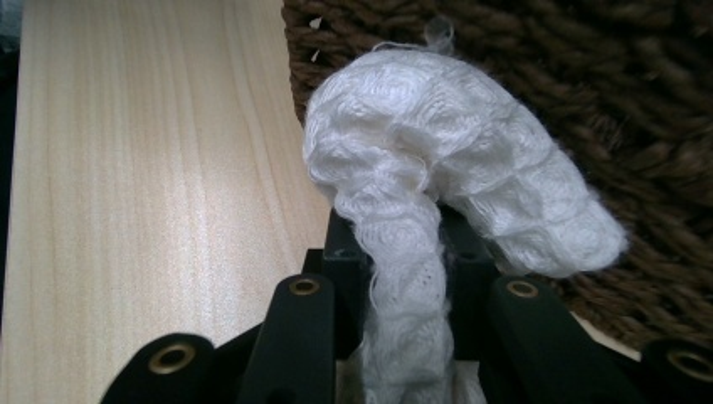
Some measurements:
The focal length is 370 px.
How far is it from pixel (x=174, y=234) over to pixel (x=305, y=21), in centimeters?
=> 7.9 cm
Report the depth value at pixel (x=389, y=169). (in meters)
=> 0.078 m
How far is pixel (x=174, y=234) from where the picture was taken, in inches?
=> 4.8 in
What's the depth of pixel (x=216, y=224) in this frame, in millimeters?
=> 124 mm
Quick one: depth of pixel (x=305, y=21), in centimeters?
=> 9.4 cm
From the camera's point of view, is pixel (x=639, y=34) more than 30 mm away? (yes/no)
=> yes
